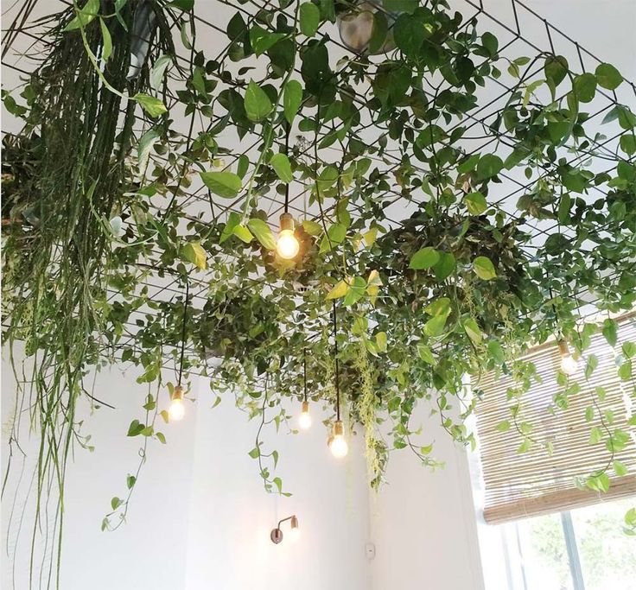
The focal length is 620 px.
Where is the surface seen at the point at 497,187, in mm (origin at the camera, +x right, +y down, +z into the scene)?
(670, -403, 2303)

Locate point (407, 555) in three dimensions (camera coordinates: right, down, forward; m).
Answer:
(0.55, 1.60, 3.79)

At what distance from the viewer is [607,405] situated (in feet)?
9.66

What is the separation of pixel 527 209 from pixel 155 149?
893mm

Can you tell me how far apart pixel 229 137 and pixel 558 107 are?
1.11 m

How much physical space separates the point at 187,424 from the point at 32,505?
86 cm

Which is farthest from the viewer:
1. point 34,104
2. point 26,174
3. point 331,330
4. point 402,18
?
point 331,330

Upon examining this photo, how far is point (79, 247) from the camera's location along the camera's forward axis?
730 millimetres

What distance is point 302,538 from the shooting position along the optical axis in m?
3.81

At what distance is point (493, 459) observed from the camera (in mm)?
3453

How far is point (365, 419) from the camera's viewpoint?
2047 mm

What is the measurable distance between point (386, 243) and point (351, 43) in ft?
2.10

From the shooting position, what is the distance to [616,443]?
1945 mm

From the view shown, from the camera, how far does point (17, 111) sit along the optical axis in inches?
46.1

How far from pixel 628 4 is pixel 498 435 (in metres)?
2.42

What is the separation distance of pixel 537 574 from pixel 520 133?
112 inches

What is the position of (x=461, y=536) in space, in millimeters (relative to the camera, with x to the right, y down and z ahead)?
(800, 1353, 3449)

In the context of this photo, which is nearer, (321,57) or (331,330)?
(321,57)

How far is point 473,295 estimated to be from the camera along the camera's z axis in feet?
5.26

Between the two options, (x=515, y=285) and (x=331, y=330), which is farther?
(x=331, y=330)

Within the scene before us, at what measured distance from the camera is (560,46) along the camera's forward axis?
1.70 metres

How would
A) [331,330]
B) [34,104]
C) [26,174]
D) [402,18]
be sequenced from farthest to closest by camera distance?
1. [331,330]
2. [26,174]
3. [34,104]
4. [402,18]
